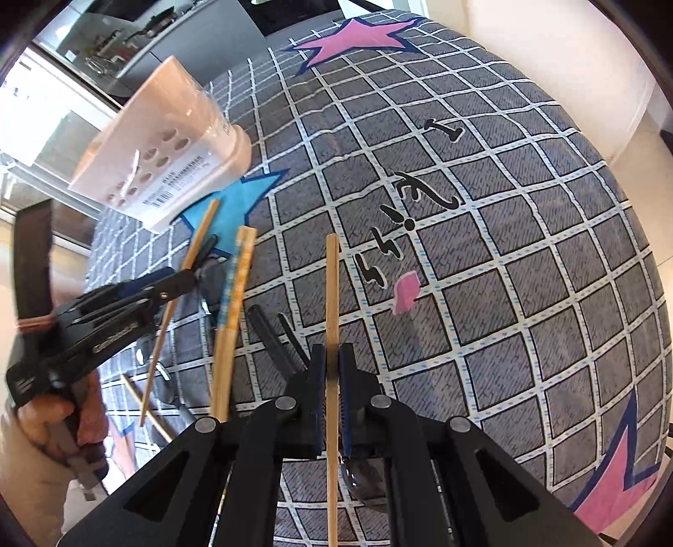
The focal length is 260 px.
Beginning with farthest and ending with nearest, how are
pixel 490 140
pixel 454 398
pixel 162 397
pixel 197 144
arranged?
pixel 162 397 > pixel 197 144 > pixel 490 140 > pixel 454 398

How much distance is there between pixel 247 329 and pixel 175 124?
16.9cm

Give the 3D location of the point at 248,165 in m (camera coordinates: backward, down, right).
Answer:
(-0.217, -0.115, -0.077)

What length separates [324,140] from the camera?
7.52 inches

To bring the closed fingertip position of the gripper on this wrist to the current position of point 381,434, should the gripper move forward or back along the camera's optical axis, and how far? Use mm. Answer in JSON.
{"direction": "back", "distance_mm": 67}

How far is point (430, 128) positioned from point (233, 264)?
183mm

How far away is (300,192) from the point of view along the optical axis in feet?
0.613

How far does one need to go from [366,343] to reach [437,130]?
165 mm

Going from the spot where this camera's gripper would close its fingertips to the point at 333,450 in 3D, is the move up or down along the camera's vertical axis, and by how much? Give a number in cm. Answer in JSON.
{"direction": "down", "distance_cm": 4.6}

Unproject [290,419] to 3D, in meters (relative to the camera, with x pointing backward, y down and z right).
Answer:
(-0.066, 0.038, -0.011)

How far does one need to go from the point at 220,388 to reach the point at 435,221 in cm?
18.1

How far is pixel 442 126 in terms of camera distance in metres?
0.158

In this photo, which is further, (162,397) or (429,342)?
(162,397)

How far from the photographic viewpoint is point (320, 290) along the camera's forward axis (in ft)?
0.526

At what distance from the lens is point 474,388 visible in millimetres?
116

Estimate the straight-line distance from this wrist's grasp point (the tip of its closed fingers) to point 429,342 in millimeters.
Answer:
53

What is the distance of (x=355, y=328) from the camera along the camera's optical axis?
148 millimetres

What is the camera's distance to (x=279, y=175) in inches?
7.85

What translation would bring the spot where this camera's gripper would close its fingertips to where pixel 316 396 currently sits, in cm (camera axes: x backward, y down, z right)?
(5.4, -0.3, -0.5)

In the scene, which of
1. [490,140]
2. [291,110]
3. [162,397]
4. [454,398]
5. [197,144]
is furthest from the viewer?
[291,110]

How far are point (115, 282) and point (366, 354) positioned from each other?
355 mm

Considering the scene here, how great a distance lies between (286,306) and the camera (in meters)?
0.166

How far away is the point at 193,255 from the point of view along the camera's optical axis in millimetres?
210

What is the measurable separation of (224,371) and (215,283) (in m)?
0.071

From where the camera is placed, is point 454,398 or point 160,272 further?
point 160,272

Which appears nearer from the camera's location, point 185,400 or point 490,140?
point 490,140

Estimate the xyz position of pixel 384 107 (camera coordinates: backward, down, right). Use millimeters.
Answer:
(-181, -155, 48)
